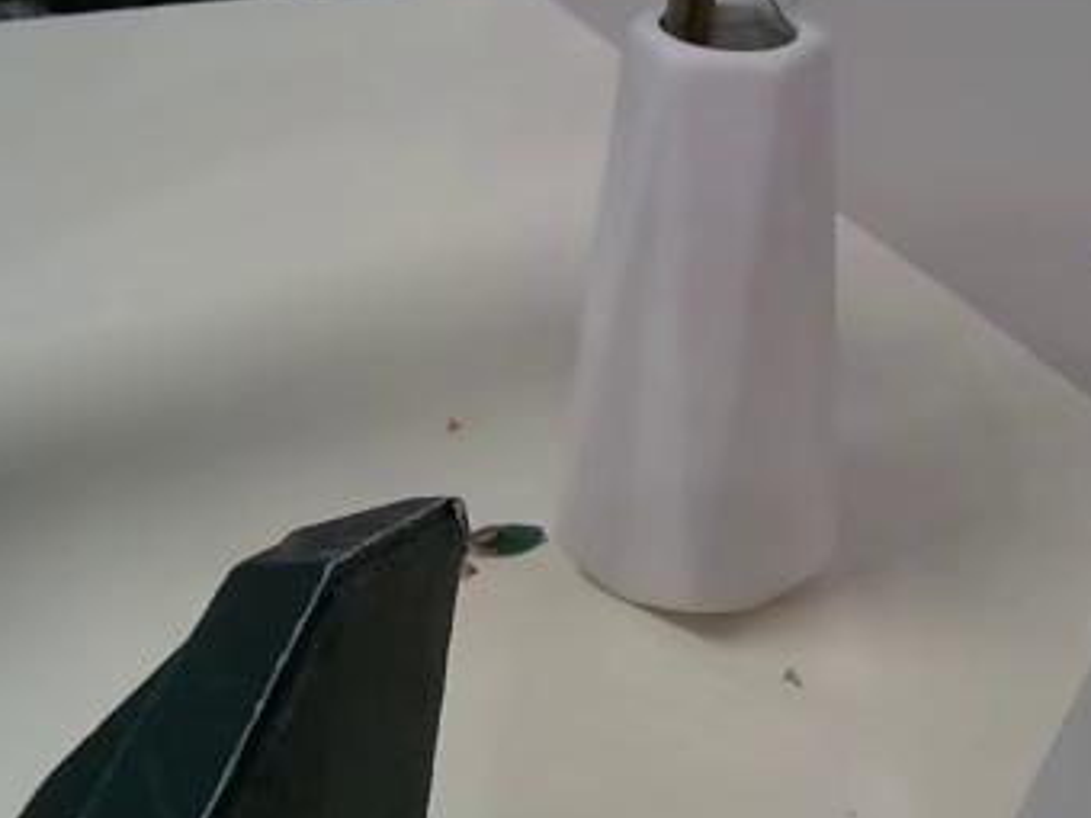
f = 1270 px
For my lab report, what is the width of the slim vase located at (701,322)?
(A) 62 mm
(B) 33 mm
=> A
